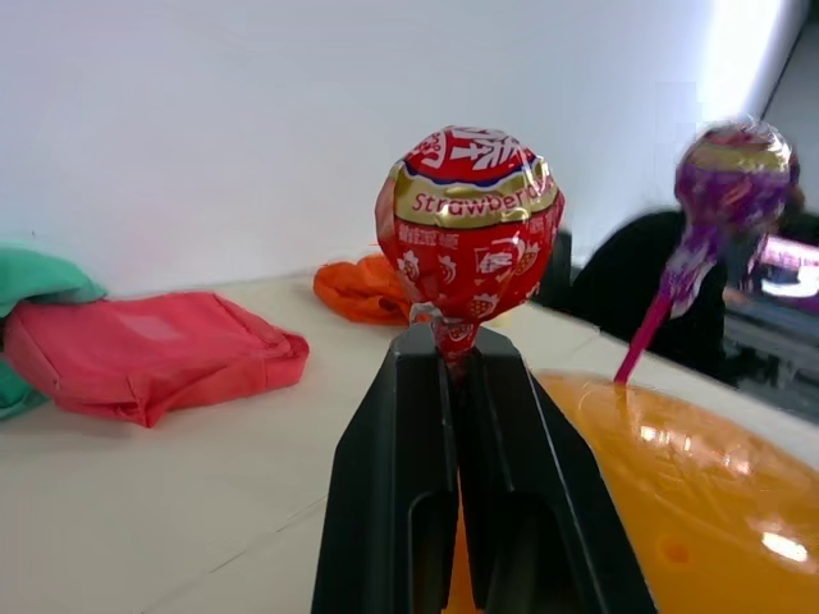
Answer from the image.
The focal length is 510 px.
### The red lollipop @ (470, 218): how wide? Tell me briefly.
The width across the red lollipop @ (470, 218) works out to 2.8 cm.

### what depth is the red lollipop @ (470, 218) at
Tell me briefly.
The estimated depth of the red lollipop @ (470, 218) from the camera is 6.8 cm.

